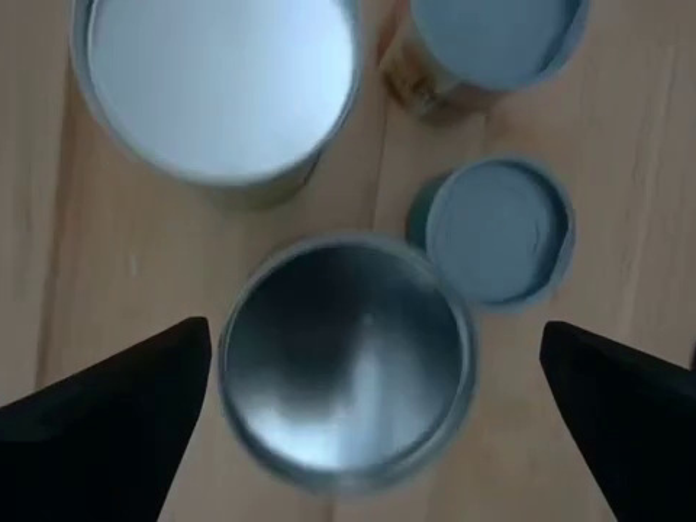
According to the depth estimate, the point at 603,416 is 0.087m from the camera.
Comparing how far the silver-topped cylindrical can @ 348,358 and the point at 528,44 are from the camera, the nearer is the silver-topped cylindrical can @ 348,358.
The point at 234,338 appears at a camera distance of 0.117m.
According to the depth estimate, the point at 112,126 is 0.112m from the camera.
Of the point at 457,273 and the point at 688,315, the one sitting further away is the point at 688,315.
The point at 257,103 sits 0.117m from the camera.
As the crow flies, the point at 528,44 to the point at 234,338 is 0.149m.
